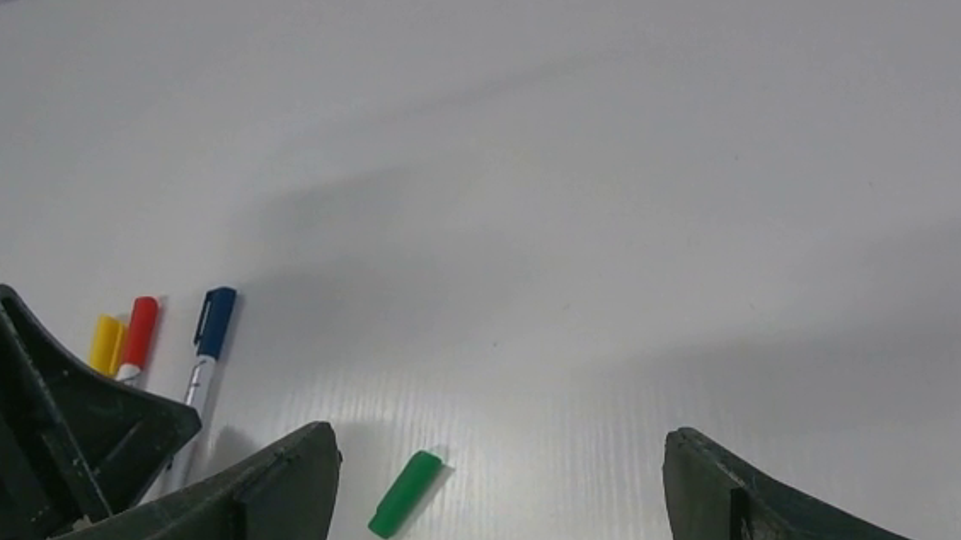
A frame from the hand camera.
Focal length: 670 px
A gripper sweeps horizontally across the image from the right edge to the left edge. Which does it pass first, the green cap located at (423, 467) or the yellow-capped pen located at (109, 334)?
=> the green cap
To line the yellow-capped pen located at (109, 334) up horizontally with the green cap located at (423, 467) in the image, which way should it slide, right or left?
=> right
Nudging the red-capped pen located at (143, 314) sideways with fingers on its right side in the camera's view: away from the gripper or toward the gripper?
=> away from the gripper
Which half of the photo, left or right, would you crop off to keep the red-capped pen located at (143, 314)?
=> right
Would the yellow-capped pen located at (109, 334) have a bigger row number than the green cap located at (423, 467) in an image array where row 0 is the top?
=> no
